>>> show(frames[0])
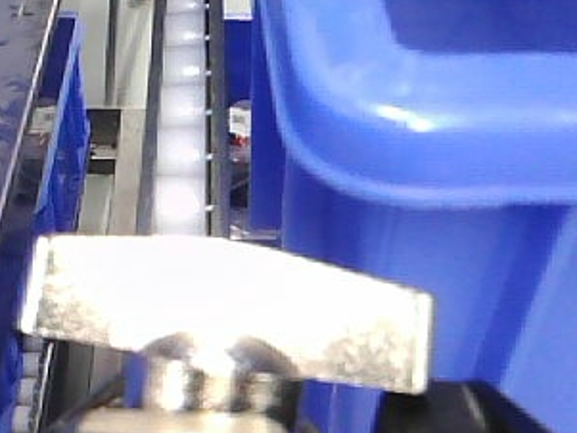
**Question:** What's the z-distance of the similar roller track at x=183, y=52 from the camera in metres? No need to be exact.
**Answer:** approximately 0.50 meters

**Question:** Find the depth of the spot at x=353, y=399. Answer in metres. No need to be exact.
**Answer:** approximately 0.23 meters

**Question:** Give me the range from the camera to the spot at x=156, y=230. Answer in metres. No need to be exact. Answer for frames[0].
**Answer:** approximately 0.37 meters

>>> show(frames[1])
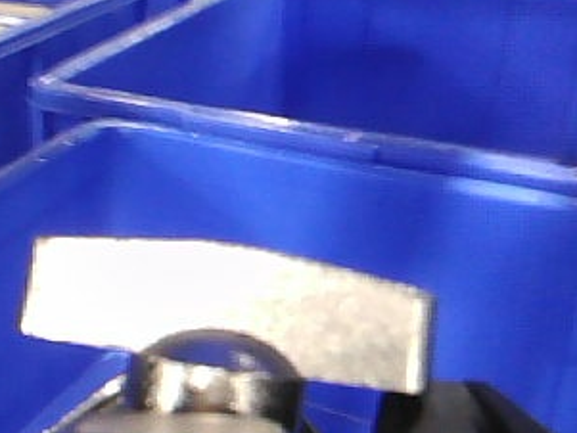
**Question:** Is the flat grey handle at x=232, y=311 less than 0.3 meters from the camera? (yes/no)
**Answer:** yes

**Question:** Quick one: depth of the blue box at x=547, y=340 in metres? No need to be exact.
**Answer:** approximately 0.51 meters

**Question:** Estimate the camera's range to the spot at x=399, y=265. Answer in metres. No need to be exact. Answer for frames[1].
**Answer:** approximately 0.53 meters

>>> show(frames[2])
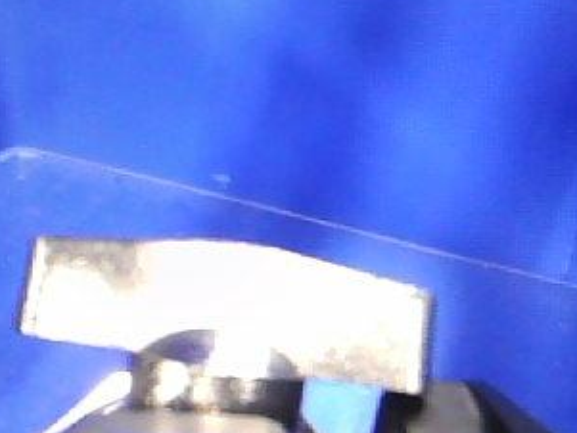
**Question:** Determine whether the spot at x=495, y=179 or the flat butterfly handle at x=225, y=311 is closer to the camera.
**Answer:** the flat butterfly handle at x=225, y=311

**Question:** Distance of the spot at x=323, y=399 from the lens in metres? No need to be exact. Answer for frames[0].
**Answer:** approximately 0.25 meters

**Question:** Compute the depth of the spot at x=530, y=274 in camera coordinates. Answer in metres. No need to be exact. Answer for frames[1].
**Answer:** approximately 0.50 meters

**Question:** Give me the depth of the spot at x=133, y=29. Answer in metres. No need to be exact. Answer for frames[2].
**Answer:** approximately 0.40 meters

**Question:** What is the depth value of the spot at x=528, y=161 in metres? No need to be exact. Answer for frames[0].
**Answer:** approximately 0.15 meters

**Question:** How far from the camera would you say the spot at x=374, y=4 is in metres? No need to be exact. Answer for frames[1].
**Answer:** approximately 0.92 meters

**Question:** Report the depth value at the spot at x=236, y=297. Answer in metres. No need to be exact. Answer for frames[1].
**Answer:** approximately 0.10 meters

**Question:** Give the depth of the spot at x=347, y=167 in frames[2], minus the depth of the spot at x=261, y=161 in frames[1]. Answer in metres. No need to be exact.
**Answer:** -0.11 meters

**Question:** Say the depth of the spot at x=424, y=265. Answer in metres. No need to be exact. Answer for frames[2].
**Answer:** approximately 0.42 meters

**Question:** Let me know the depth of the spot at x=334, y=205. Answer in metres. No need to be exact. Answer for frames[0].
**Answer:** approximately 0.18 meters

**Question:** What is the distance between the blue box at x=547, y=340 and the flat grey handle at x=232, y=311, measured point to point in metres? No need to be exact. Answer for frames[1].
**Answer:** approximately 0.44 meters

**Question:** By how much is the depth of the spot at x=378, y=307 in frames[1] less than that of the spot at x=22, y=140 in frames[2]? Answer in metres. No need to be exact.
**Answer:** 0.33 meters

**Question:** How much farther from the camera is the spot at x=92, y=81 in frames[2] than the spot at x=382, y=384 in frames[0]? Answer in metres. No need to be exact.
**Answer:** 0.31 meters

